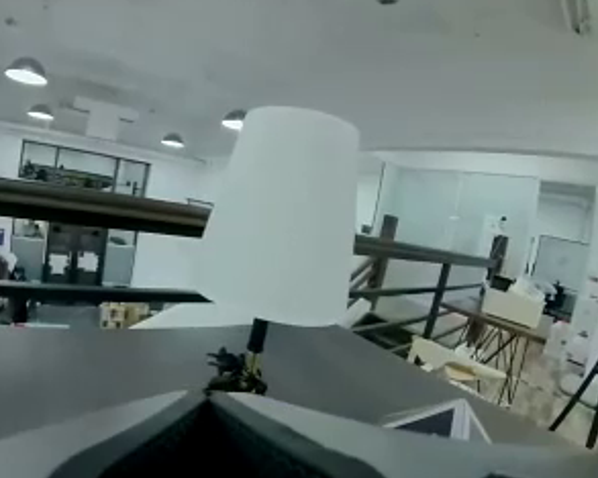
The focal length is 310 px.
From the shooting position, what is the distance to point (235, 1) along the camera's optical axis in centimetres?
301.1

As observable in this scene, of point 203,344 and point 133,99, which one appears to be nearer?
point 203,344

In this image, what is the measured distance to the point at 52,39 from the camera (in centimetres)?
303.9

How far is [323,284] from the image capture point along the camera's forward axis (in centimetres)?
25.1

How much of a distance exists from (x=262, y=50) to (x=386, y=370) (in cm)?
452.4

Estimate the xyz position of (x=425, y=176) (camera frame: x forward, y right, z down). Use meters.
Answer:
(5.472, 2.255, -1.073)

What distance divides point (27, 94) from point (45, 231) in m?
3.399

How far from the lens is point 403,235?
567.6cm

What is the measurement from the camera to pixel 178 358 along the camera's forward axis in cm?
50.5

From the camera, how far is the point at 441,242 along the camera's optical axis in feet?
17.126

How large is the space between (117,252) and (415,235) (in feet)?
22.885

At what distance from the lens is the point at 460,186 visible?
506.2 cm

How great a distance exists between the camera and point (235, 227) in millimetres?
245

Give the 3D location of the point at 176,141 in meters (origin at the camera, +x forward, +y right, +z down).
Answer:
(6.110, -2.579, -2.146)

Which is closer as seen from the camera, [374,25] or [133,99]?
[374,25]

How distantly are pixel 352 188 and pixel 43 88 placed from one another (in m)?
6.848

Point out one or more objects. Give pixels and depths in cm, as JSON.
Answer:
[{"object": "lamp", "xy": [276, 223], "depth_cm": 24.1}]

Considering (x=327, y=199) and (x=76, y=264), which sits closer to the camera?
(x=327, y=199)
